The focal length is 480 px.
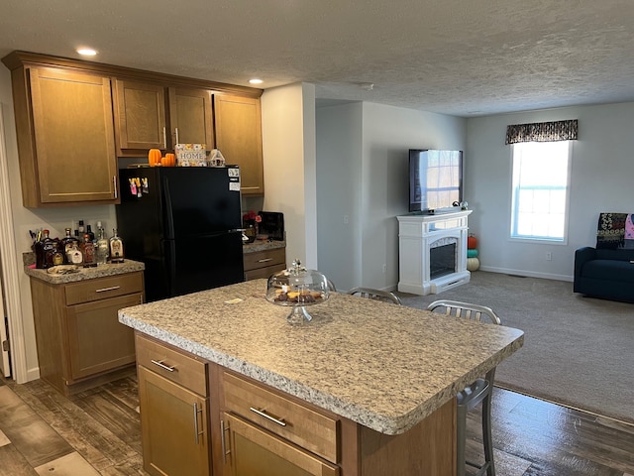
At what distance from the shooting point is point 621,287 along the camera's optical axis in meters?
5.48

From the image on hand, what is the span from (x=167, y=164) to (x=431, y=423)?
2.91 m

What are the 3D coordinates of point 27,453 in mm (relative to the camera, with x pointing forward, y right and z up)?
(2670, -1622, -1206)

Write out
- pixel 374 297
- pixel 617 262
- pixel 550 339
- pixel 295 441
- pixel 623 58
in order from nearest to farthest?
pixel 295 441 < pixel 374 297 < pixel 623 58 < pixel 550 339 < pixel 617 262

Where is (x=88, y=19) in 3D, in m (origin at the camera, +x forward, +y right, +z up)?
(2.52, -1.20, 1.15)

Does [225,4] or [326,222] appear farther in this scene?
[326,222]

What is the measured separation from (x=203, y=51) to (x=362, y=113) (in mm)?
2827

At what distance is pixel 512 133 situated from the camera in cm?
703

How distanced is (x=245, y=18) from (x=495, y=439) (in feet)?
8.96

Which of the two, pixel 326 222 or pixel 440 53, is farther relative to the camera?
pixel 326 222

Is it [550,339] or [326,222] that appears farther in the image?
[326,222]

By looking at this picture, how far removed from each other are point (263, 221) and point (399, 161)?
2376 millimetres

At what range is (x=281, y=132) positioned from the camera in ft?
14.8

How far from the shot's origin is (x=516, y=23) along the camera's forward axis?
8.84 ft

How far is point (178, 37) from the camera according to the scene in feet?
9.33

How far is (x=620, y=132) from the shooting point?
6250mm

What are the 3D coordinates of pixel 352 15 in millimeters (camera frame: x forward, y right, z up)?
(2518, 186, 1174)

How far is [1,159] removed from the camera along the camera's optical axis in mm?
3367

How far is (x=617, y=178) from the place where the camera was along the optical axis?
632cm

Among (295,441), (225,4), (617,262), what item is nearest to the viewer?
(295,441)

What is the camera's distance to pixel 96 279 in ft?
11.0

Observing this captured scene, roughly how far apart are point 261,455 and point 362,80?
138 inches

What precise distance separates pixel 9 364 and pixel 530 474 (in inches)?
144
